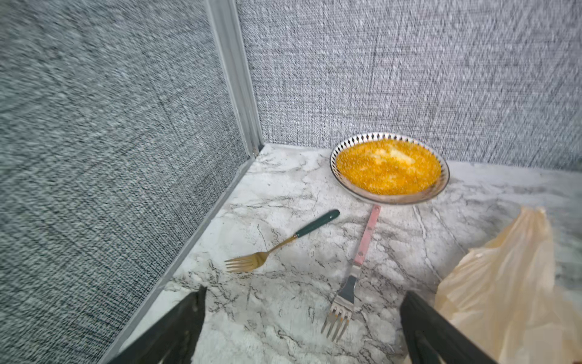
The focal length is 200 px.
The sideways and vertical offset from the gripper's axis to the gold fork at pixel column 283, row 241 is 2.0 cm to the left and 12.2 cm down.
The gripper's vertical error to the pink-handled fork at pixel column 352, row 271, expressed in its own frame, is 12.8 cm down.
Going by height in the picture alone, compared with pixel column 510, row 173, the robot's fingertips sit lower.
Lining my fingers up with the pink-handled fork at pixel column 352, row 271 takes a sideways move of 7.3 cm to the right.
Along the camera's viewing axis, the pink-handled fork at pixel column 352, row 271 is 26.9 cm out.
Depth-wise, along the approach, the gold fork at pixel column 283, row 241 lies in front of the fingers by 17.6 cm.
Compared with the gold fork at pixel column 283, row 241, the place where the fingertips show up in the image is lower.
